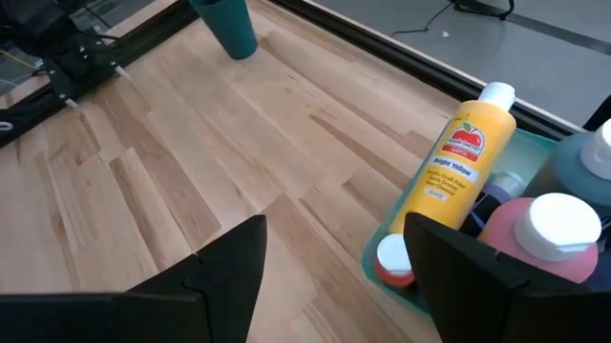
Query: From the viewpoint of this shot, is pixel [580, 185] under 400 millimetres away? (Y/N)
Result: Y.
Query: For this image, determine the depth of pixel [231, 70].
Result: 525 millimetres.
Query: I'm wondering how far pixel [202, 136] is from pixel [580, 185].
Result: 427 millimetres.
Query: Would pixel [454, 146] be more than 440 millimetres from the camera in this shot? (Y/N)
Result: N.
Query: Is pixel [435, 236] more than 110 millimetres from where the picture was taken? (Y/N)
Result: N.
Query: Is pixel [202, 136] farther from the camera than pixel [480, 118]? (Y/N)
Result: Y.
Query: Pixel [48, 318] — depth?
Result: 35 millimetres.
